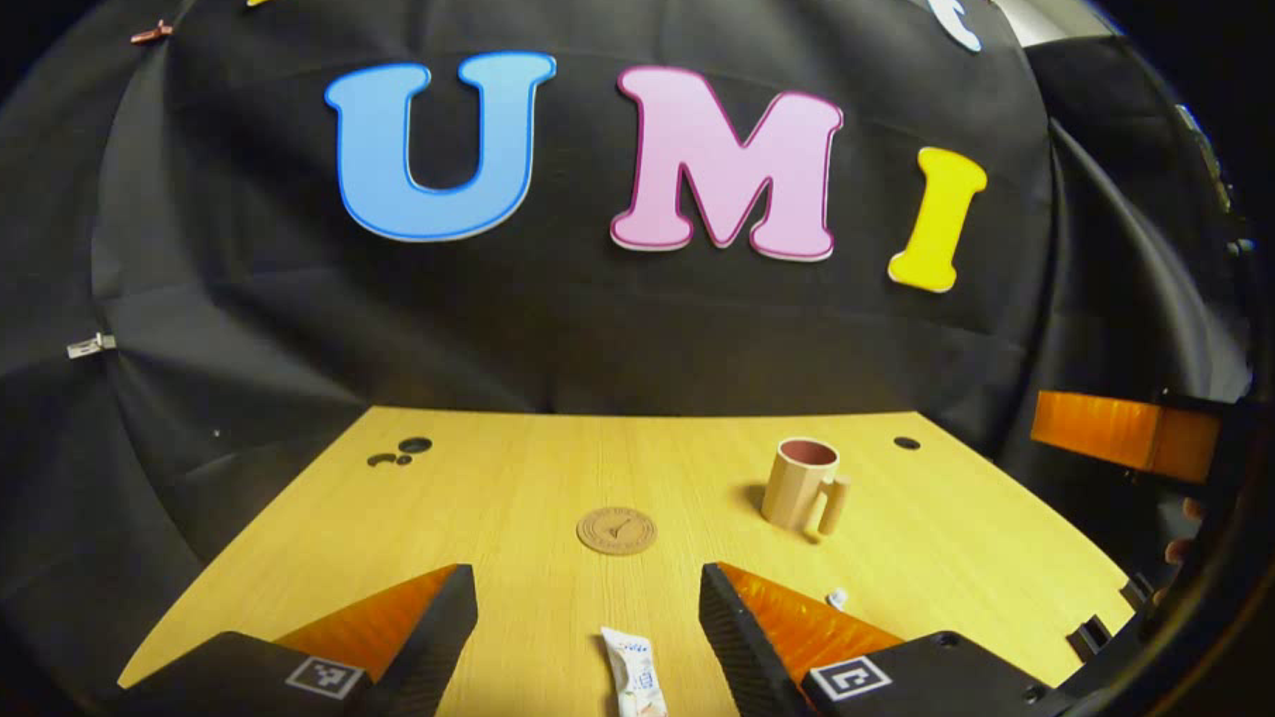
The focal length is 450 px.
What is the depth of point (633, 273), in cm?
64.5
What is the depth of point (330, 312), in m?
0.639
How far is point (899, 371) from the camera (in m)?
0.740
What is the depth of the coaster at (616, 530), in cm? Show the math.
Real span ≈ 9.1 cm
Edge pixels: (575, 531), (657, 531)
Span in the image = 657 - 575 = 82 px
Distance = focal length * real span / span in the image = 450 * 9.1 / 82 = 49.9 cm
